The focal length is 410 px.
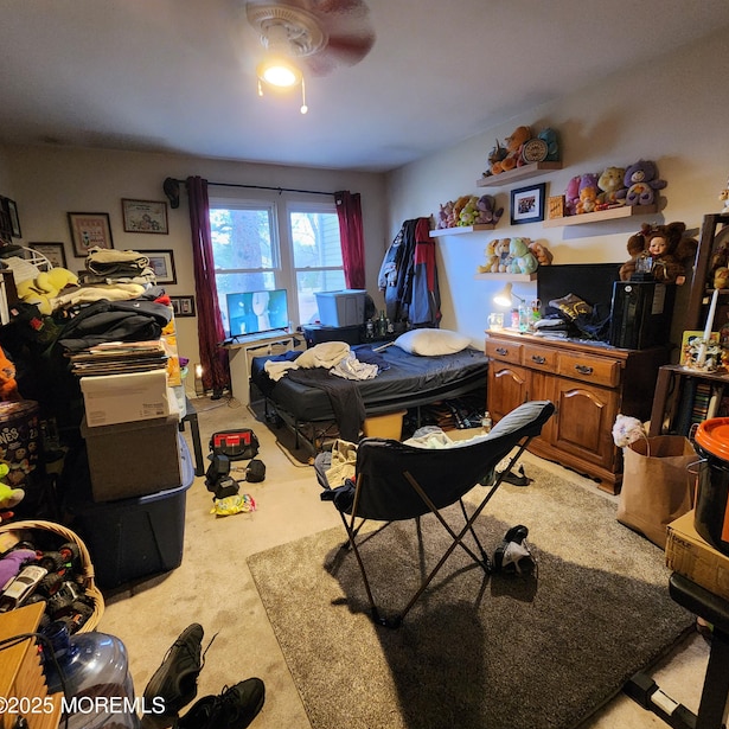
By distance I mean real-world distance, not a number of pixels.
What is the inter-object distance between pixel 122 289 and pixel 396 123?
8.27 ft

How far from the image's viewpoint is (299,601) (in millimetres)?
1729

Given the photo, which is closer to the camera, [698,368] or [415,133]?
[698,368]

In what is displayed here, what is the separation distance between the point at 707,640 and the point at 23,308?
3394 millimetres

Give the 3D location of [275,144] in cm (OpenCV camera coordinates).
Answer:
(-84, -207, 382)

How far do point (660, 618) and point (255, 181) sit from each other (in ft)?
15.9

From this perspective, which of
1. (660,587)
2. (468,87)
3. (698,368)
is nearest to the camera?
(660,587)

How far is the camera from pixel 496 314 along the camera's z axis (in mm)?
3596

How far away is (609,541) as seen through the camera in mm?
2025

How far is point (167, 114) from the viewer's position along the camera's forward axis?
2999mm

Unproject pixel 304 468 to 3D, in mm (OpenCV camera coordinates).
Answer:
(-428, 739, 2902)

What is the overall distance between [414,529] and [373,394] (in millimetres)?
1071

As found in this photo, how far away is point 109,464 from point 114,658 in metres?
0.77

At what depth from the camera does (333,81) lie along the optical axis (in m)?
2.54

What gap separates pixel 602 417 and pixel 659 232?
1144mm

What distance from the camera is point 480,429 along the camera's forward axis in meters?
3.36

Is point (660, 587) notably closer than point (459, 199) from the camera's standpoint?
Yes

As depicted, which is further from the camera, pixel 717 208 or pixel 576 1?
pixel 717 208

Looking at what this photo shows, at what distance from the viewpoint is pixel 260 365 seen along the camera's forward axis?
3.69 meters

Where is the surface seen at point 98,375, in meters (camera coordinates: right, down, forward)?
(-1.10, 0.04, 1.70)

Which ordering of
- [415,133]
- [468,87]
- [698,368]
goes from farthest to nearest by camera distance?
[415,133]
[468,87]
[698,368]

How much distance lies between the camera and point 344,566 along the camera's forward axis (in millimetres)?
1921

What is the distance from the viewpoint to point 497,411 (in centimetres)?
325
